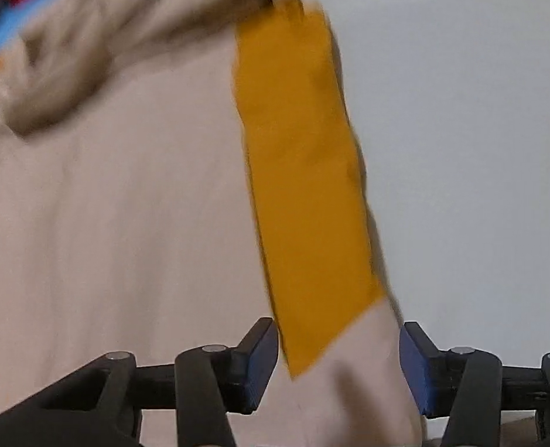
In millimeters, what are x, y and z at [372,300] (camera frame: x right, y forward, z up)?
(53, 237, -43)

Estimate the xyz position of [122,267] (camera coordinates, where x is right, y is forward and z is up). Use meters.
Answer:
(-0.117, 0.321, -0.033)

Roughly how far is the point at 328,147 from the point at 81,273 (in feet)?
0.719

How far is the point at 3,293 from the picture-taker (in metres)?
0.362

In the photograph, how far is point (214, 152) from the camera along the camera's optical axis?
0.345 metres

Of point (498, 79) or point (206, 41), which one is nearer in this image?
point (498, 79)

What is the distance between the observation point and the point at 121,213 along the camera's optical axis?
0.349 metres

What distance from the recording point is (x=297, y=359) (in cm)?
23.8

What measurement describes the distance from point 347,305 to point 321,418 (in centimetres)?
6.5

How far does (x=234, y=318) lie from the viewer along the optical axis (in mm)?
267

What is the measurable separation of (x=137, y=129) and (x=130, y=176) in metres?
0.057

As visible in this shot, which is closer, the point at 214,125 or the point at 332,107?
the point at 332,107

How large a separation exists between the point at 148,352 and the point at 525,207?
260 millimetres

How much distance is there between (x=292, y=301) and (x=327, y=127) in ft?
0.414

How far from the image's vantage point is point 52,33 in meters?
0.470

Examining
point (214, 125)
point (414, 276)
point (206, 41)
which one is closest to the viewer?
point (414, 276)

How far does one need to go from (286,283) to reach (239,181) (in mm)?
94

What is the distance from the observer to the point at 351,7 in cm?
38.9

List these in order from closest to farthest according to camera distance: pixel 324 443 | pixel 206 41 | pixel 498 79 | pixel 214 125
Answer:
1. pixel 324 443
2. pixel 498 79
3. pixel 214 125
4. pixel 206 41

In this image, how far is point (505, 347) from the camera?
0.675ft

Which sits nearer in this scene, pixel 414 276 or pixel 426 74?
pixel 414 276

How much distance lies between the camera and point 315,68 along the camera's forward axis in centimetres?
33.6

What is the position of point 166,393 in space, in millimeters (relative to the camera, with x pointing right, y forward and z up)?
(-25, 89, -36)
